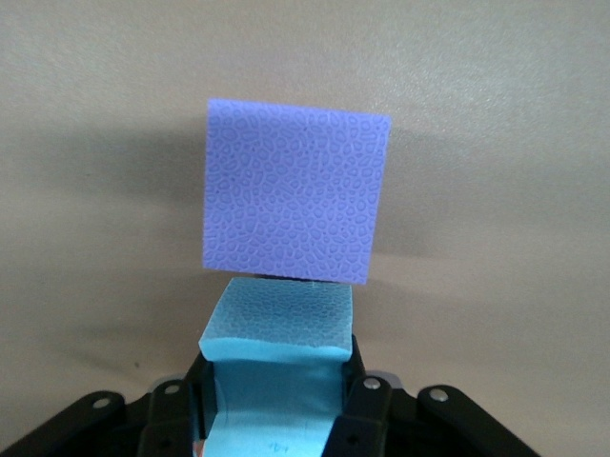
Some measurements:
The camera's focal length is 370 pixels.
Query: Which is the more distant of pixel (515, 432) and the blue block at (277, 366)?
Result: pixel (515, 432)
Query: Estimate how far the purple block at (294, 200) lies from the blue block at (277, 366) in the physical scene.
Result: 6.1 cm
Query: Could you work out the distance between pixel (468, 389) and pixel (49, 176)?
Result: 24.7 cm
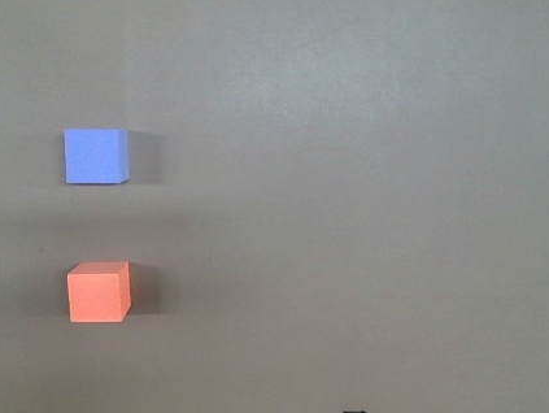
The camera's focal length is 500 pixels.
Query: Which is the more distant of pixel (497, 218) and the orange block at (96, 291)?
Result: pixel (497, 218)
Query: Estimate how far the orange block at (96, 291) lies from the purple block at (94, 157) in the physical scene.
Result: 15.7 cm
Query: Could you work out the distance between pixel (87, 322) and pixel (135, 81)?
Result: 31.6 cm
